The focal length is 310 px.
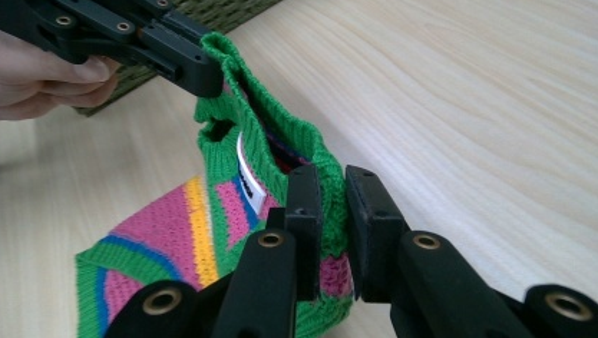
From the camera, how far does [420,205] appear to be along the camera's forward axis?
0.20 m

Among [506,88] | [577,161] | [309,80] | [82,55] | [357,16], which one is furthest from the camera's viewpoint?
[357,16]

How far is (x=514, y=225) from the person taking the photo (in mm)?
180

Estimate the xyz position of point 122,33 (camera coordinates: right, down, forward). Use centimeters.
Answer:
(-8.0, -6.2, 14.0)

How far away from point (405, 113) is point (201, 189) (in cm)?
16.2

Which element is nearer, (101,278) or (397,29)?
(101,278)

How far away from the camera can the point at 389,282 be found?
2.90 inches

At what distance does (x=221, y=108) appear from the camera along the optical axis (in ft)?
0.62

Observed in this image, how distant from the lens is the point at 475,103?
0.23 m

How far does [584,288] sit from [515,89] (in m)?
0.14

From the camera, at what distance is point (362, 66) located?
0.881 feet

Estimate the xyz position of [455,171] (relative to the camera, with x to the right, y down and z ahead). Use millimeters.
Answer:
(103, 1, 204)

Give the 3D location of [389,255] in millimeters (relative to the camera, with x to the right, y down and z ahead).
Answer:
(21, 20, 72)

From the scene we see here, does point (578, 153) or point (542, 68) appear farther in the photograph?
point (542, 68)

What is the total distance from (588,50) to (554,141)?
0.09 m

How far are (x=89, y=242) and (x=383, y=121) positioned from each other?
0.25 m

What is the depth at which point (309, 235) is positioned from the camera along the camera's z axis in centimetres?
7.2

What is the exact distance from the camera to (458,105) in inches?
8.97

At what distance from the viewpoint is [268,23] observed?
0.33m

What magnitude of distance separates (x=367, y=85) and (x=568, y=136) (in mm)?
139

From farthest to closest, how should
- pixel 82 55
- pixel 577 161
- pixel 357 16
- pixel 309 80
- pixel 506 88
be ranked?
1. pixel 357 16
2. pixel 309 80
3. pixel 506 88
4. pixel 577 161
5. pixel 82 55

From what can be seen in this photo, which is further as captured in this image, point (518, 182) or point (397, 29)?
point (397, 29)

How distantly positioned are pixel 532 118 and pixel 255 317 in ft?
0.78
